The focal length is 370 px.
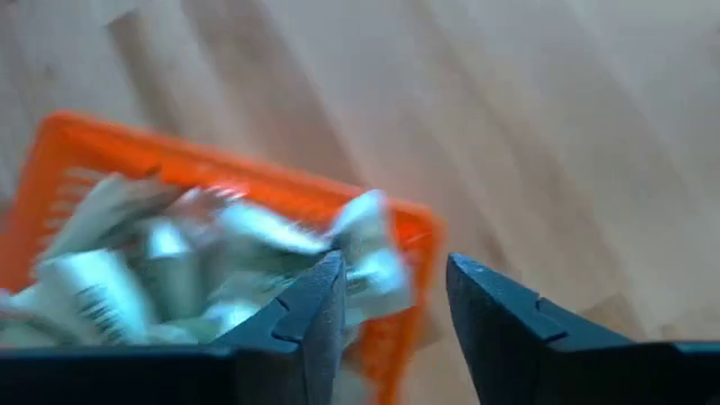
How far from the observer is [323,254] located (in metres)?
0.120

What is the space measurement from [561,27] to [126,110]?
22.8 centimetres

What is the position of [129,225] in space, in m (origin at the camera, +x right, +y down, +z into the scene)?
(-0.086, 0.008, 0.132)

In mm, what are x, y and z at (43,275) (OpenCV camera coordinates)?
(-109, 24, 122)

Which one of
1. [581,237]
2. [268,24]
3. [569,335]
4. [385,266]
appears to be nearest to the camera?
[569,335]

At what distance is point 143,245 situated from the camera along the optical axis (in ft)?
0.430

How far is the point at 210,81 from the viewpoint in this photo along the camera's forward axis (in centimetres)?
19.1

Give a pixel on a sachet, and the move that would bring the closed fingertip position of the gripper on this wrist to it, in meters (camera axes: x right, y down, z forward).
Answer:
[372, 254], offset (-0.008, -0.002, 0.009)

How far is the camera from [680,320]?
6.46 inches

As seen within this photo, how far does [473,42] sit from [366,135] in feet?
0.234

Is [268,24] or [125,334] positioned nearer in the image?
[125,334]

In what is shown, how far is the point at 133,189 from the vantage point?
132 mm

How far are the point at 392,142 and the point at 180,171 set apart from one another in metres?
0.096

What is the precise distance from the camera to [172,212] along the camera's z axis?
13.3cm

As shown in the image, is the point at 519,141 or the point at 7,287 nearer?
the point at 7,287

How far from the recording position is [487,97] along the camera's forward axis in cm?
18.0

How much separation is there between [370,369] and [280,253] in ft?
0.168

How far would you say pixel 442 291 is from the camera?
0.173m
